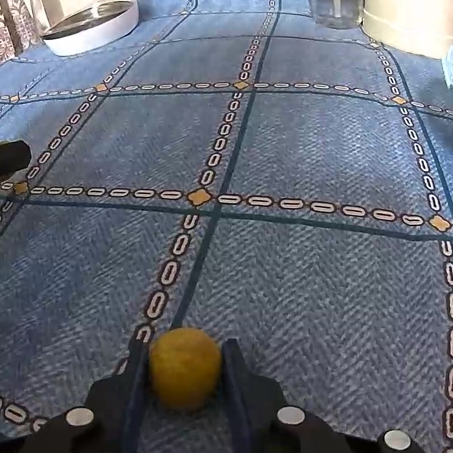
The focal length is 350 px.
Q: How wide is the yellow round fruit from the gripper's point of view? No need to be exact.
A: Around 2 centimeters, I'd say.
